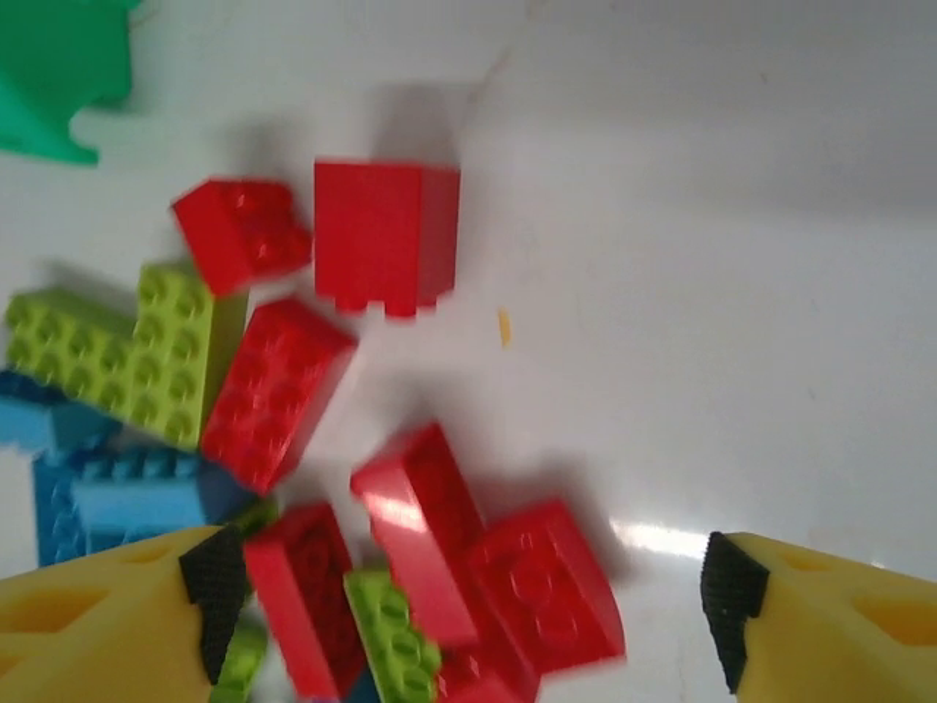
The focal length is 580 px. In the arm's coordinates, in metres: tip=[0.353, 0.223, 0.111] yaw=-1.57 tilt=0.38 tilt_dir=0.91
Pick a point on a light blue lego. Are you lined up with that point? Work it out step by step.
Light blue lego: pixel (40, 421)
Where the gripper would land: (564, 391)
Offset right in the image ≈ -0.196 m
Offset up in the image ≈ -0.023 m
Image right, in the arm's axes = (cos(yaw), sin(yaw)) = (cos(-1.57), sin(-1.57)) = (0.001, -1.000)
Image up, in the arm's axes = (-sin(yaw), cos(yaw)) = (1.000, 0.001)
Move = offset right × image right + offset up × image up = -0.196 × (0.001, -1.000) + (-0.023) × (1.000, 0.001) = (-0.023, 0.196) m
Goal = tip + move = (0.353, 0.223) + (-0.023, 0.196) = (0.330, 0.419) m
Length of the move = √((-0.023)² + 0.196²) = 0.197 m
Lined up (within 0.02 m)? 0.197 ≥ 0.02, so no
